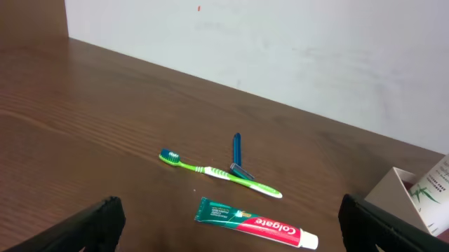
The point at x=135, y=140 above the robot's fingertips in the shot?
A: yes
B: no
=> A
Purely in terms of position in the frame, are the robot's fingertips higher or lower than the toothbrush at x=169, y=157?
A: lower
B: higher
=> A
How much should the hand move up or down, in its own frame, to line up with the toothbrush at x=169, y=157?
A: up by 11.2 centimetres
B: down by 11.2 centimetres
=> B
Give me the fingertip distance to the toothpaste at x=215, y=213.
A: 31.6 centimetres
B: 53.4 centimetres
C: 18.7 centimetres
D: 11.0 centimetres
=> C
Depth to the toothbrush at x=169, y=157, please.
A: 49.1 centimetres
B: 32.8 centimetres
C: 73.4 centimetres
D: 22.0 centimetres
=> B
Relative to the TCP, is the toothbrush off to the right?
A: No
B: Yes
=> A
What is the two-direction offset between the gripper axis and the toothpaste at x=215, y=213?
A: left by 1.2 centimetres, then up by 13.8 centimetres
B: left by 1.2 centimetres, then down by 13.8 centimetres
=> B
